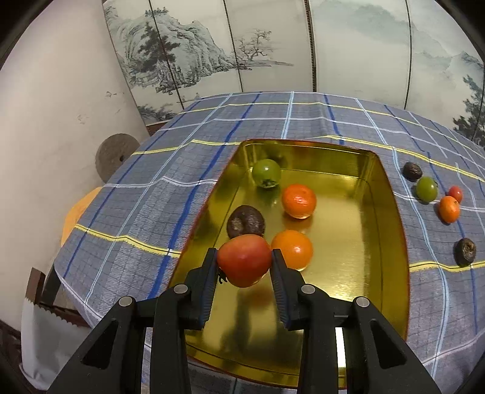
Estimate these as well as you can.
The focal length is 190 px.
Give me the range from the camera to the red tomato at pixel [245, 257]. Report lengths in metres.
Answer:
0.098 metres
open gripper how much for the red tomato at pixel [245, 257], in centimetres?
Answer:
3.0 centimetres
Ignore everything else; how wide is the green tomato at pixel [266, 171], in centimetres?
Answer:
3.4 centimetres
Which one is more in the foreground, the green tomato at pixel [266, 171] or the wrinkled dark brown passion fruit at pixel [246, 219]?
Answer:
The wrinkled dark brown passion fruit
